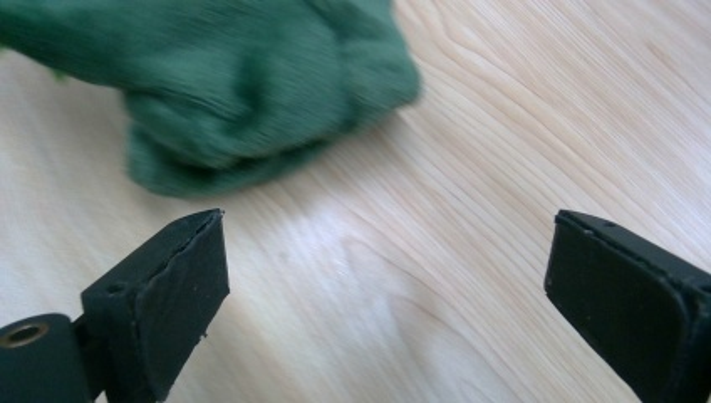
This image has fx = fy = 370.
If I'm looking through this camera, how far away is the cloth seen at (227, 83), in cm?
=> 11.3
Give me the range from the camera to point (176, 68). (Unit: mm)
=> 105
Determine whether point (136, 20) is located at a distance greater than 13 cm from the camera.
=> no
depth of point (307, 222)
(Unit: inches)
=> 5.8
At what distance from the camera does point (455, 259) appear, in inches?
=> 5.9
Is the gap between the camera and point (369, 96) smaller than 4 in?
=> no
